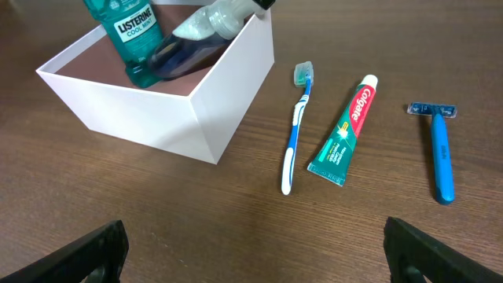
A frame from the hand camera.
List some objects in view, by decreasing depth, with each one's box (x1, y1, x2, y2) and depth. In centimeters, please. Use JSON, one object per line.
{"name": "blue white toothbrush", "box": [281, 61, 314, 195], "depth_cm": 32.5}
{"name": "green mouthwash bottle", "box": [83, 0, 163, 88], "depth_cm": 32.0}
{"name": "clear plastic bottle", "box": [149, 0, 274, 80], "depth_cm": 29.4}
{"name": "toothpaste tube", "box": [308, 75, 378, 186], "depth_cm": 23.6}
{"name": "blue razor", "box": [407, 102, 457, 204], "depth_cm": 21.4}
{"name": "white box", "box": [36, 11, 274, 164], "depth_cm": 21.4}

